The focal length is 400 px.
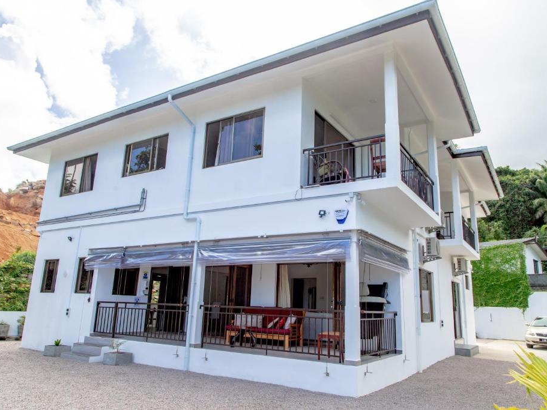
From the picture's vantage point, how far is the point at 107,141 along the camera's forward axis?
11989mm

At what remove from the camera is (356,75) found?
827cm

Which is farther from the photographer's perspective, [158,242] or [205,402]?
[158,242]

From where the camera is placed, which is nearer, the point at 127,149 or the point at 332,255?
the point at 332,255

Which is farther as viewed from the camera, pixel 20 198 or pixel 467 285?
pixel 20 198

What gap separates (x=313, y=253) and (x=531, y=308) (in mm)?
19306

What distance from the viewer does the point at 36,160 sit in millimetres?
14170

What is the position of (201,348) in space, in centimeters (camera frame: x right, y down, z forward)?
(-153, 306, 847)

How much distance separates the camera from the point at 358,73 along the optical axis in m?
8.21

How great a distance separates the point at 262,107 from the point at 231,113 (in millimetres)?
913

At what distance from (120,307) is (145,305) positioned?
4.86 feet

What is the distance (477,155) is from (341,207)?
6.93 m

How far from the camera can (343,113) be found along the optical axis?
996cm

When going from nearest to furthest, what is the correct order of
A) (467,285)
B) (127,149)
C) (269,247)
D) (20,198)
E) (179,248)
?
(269,247)
(179,248)
(127,149)
(467,285)
(20,198)

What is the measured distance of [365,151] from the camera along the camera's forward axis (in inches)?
440

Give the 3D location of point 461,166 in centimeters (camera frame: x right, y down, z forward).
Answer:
(619, -127, 1291)

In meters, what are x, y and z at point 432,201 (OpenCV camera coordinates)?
(3.91, -0.07, 9.69)

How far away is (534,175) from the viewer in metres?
36.8

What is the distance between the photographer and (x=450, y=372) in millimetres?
9522

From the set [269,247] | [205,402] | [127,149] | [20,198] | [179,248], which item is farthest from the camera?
[20,198]

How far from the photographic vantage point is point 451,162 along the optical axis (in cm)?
1240

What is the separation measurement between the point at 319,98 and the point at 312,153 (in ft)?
5.47

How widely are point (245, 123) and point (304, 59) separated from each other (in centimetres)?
212
